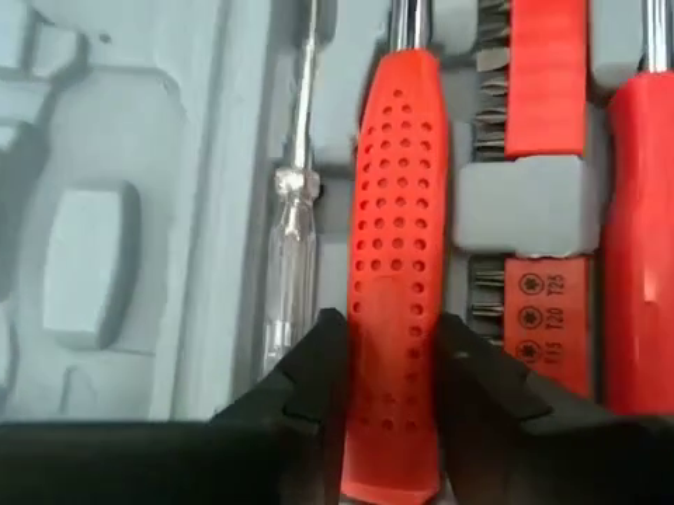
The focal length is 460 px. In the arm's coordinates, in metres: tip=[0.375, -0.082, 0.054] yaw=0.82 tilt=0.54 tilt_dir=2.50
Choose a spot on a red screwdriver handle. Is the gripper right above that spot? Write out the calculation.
Red screwdriver handle: pixel (389, 253)
Going straight down, the gripper lands at: (392, 335)
Offset right in the image ≈ -0.001 m
Offset up in the image ≈ 0.020 m
Image right, in the arm's axes = (cos(yaw), sin(yaw)) = (cos(0.82), sin(0.82)) = (0.682, 0.731)
Image up, in the arm's axes = (-sin(yaw), cos(yaw)) = (-0.731, 0.682)
Move = offset right · image right + offset up · image up = -0.001 · (0.682, 0.731) + 0.020 · (-0.731, 0.682) = (-0.015, 0.013) m
Goal = tip + move = (0.375, -0.082) + (-0.015, 0.013) = (0.360, -0.069) m
Length of the move = √((-0.015)² + 0.013²) = 0.01985 m
Lined up (within 0.02 m)? 0.01985 < 0.02, so yes
